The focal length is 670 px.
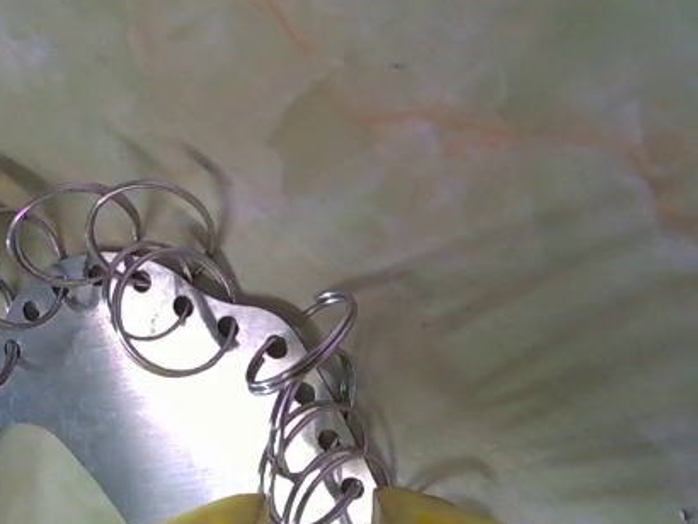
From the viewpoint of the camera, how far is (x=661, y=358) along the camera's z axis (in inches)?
4.33

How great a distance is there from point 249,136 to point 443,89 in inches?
1.37

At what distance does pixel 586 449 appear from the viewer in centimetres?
11.4

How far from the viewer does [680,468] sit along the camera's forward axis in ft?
0.367

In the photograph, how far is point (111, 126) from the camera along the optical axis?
124 millimetres

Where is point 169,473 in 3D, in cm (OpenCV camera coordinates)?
(-3.6, 4.3, 13.2)

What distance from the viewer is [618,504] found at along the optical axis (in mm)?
115

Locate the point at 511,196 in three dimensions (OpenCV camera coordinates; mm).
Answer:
(27, -11, 111)

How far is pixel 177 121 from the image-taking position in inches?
4.75

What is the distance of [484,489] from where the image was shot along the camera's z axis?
119mm

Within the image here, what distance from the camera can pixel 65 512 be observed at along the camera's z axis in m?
0.138

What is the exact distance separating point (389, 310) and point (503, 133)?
0.036 m

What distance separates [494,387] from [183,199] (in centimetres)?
6.6

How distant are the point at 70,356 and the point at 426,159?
0.082m
